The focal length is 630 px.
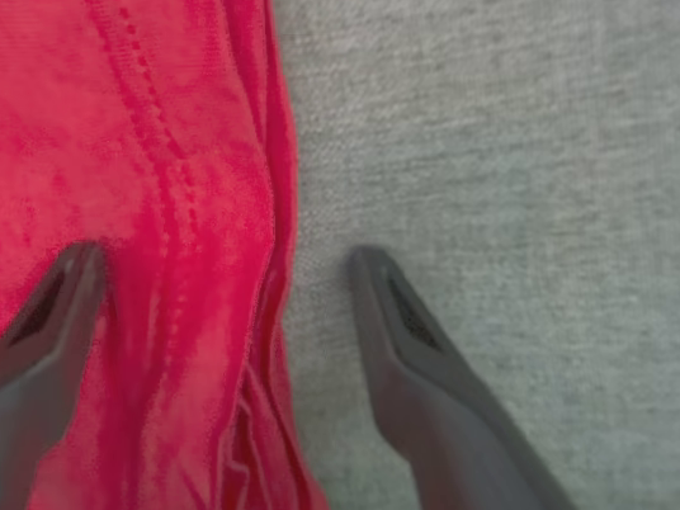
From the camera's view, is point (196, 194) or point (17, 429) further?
point (196, 194)

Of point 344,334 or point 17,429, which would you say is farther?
point 344,334

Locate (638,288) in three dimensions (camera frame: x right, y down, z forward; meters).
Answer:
(0.041, 0.004, 0.098)

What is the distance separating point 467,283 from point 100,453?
69 millimetres

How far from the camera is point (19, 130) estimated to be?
0.09 metres

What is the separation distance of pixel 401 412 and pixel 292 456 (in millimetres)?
29

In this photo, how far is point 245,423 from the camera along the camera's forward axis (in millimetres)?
103

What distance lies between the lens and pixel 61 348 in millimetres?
79

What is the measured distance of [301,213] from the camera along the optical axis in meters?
0.10

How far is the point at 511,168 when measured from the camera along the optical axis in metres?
0.09

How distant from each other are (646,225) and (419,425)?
1.66 inches

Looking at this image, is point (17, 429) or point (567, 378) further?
point (567, 378)

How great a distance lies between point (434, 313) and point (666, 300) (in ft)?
0.10

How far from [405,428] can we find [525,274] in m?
0.03

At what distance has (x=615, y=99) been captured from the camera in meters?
0.09

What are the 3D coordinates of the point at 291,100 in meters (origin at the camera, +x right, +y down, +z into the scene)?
(-0.007, -0.023, 0.090)

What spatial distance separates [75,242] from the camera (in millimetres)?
96

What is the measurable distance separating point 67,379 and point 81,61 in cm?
4.7

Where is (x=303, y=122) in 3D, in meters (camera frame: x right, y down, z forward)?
(-0.005, -0.019, 0.091)

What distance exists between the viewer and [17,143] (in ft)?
0.30

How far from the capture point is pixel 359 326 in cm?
9.3
